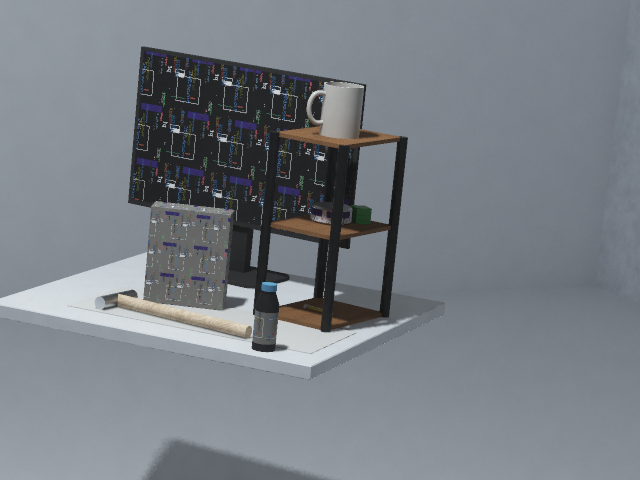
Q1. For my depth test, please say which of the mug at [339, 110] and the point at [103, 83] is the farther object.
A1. the point at [103, 83]

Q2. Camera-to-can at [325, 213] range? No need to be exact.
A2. 5.0m

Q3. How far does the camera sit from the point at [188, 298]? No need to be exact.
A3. 5.0m

